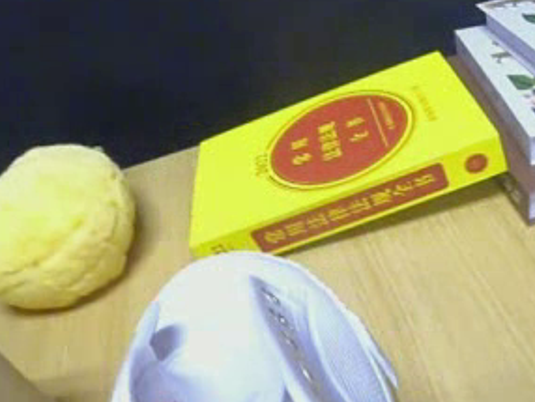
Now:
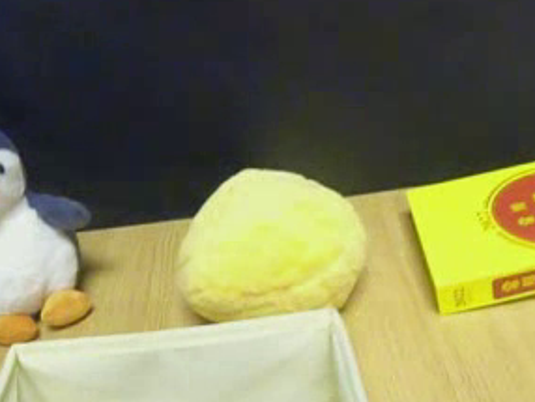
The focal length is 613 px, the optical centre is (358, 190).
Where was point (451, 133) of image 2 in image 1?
[274, 72]
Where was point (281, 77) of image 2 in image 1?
[84, 49]
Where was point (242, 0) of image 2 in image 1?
out of view
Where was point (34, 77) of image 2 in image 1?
out of view
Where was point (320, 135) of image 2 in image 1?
[138, 99]
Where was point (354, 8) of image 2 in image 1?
out of view
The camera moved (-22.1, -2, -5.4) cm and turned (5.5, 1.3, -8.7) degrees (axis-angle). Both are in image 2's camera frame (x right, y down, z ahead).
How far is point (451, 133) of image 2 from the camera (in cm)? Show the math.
Match in image 1: (274, 72)
Lens distortion: too large to triangulate
Depth ≈ 78.4 cm
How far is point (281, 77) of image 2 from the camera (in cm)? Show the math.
Match in image 1: (84, 49)
Lens distortion: too large to triangulate
Depth ≈ 73.1 cm
